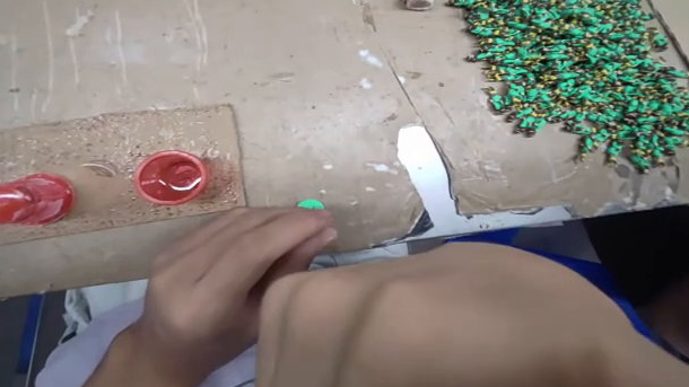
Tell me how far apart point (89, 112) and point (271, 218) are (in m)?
0.15

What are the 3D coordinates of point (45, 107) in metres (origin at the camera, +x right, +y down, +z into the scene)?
(-0.188, -0.068, 0.193)

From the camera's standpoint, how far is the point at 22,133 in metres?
0.19

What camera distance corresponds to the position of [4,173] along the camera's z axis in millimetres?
192

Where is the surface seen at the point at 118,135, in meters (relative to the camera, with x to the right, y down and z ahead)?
(-0.141, -0.045, 0.202)

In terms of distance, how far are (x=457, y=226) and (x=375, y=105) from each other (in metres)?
0.12

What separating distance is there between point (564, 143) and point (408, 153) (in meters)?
0.12

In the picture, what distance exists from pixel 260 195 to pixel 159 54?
143 mm

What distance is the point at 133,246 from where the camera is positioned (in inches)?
8.55

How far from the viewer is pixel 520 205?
0.27 m

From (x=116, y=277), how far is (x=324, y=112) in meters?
0.18

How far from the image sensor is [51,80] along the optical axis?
0.19 m

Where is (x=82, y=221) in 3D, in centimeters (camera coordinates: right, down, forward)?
(-15.5, 2.3, 20.6)

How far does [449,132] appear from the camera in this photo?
0.25m

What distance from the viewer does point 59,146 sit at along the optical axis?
0.20m

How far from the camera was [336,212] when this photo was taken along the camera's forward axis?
24.3cm

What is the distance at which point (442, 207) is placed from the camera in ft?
0.85

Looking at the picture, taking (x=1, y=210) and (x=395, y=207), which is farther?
(x=395, y=207)

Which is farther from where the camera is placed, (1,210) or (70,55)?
(70,55)

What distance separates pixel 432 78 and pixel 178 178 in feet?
0.65
